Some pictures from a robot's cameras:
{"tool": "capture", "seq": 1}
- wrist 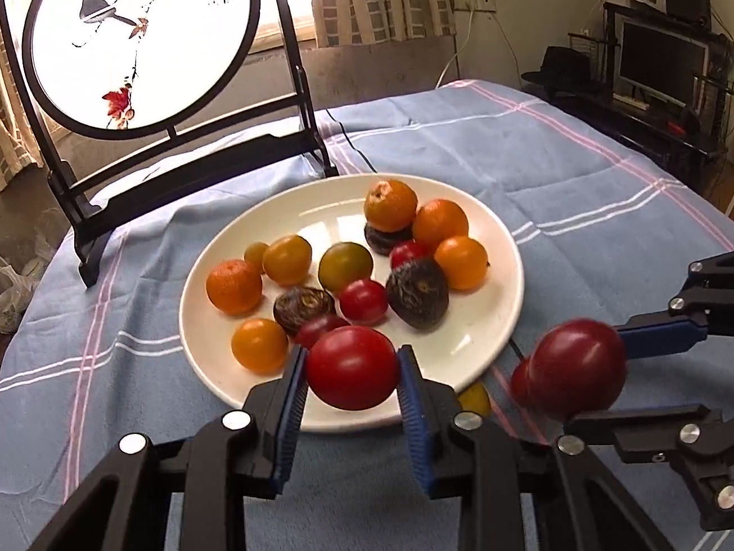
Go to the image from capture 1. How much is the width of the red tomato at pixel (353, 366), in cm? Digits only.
2.9
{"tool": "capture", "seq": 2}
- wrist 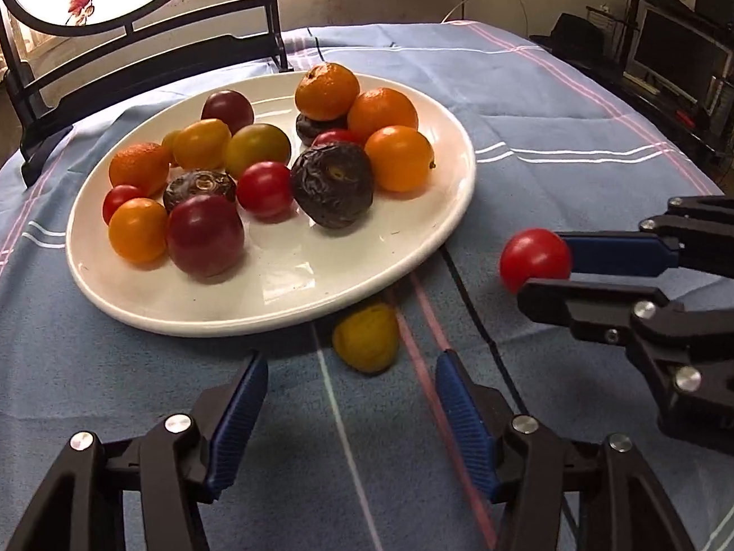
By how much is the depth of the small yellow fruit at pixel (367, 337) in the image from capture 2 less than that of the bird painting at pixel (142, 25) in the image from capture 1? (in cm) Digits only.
14.1
